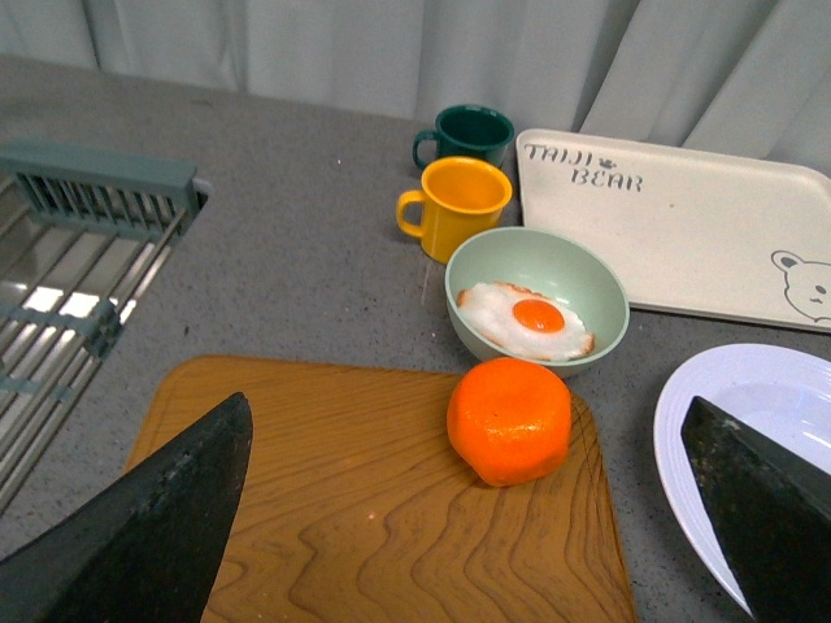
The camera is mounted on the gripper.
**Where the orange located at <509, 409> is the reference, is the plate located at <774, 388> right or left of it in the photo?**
Right

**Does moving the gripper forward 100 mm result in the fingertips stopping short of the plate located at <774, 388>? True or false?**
True

